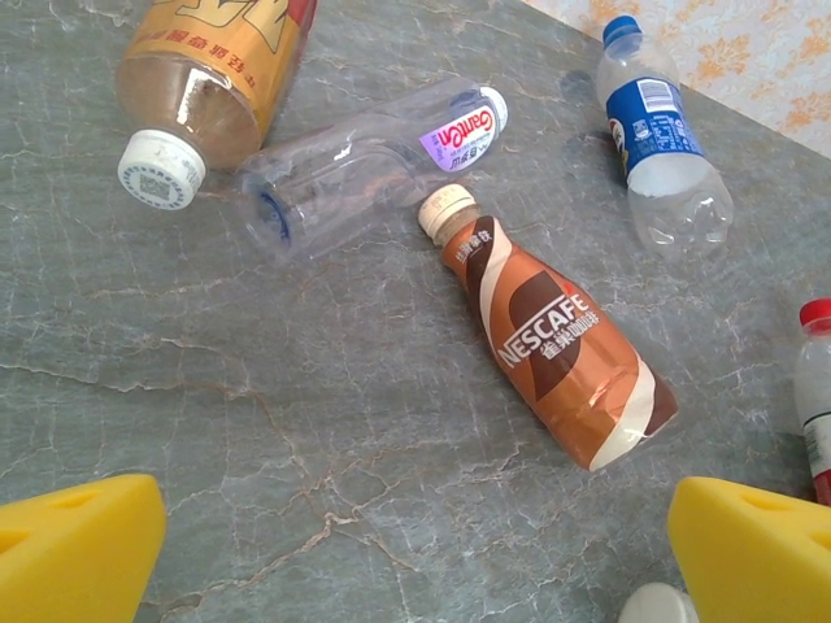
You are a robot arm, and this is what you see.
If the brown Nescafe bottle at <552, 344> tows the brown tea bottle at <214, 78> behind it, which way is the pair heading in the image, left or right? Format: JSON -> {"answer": "right"}
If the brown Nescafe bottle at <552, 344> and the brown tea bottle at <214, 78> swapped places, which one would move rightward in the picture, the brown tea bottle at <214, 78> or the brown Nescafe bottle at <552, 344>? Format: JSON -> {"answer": "the brown tea bottle"}
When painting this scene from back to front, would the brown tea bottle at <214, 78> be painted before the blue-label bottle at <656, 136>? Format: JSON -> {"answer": "no"}
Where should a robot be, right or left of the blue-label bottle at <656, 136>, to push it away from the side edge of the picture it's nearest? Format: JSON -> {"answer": "right"}
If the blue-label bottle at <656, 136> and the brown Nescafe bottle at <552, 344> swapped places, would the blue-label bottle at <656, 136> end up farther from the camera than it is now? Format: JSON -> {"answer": "no"}
